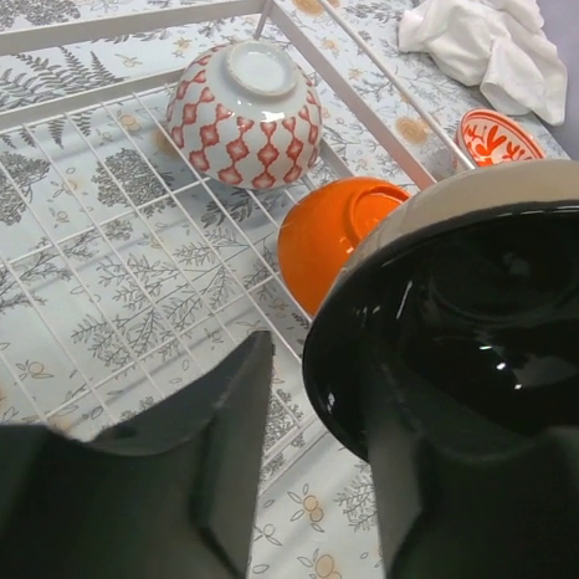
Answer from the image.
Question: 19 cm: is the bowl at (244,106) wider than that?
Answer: no

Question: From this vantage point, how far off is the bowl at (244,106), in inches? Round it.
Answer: 12 in

